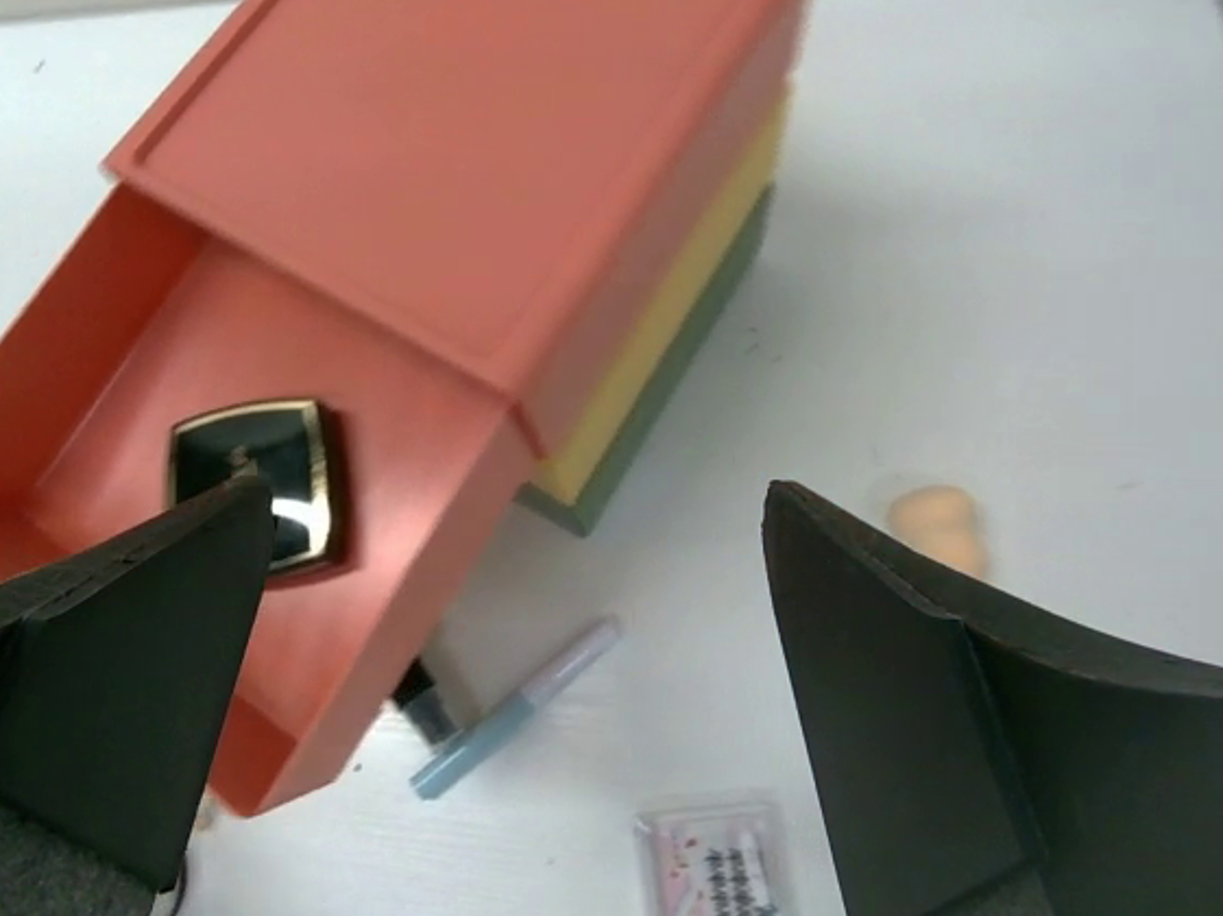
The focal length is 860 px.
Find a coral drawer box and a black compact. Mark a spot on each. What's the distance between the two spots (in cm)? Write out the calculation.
Coral drawer box: pixel (408, 201), depth: about 28.2 cm
Black compact: pixel (282, 441), depth: about 31.8 cm
Offset across the image: about 9.7 cm
Depth offset = 31.8 - 28.2 = 3.6 cm
Straight-line distance = sqrt(offset across the image^2 + depth offset^2) = sqrt(9.7^2 + 3.6^2) = 10.3 cm
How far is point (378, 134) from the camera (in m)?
0.29
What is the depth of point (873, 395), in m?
0.46
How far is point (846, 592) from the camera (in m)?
0.11
